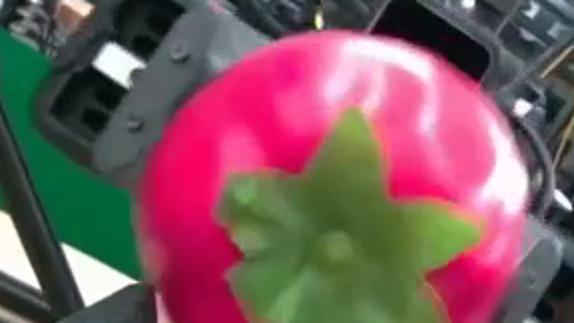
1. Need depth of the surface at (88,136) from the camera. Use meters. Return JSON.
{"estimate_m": 0.209}
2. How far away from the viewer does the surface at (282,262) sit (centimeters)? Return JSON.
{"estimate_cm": 9.7}
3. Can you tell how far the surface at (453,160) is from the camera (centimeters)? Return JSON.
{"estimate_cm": 9.6}
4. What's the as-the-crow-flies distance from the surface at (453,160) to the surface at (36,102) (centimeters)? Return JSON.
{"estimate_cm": 14.7}
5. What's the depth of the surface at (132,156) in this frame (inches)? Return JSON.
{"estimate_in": 7.3}
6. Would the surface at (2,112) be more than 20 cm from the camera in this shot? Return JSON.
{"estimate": true}
